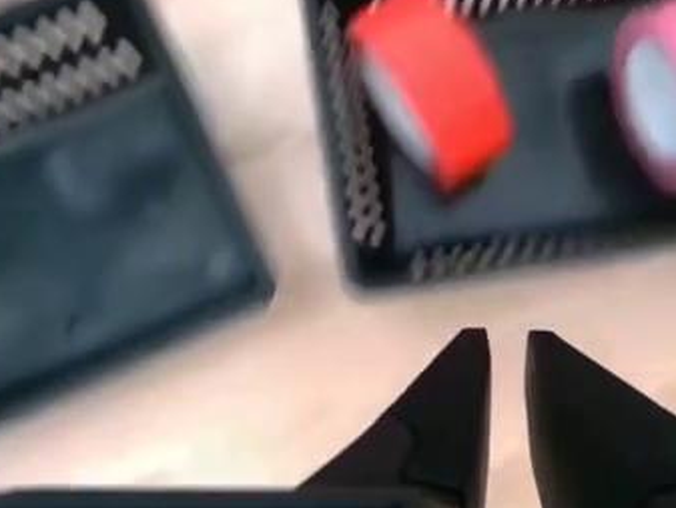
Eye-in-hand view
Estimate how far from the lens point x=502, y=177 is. The distance from the camera to point x=502, y=177 is 24.2 cm.
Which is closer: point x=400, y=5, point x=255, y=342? Weighing point x=400, y=5 against point x=255, y=342 for camera distance, the nearer is point x=400, y=5.
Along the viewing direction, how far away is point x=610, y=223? Point x=610, y=223 is at a depth of 23.6 cm.
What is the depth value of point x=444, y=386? The distance between the lens and point x=444, y=386 is 8.0 cm.
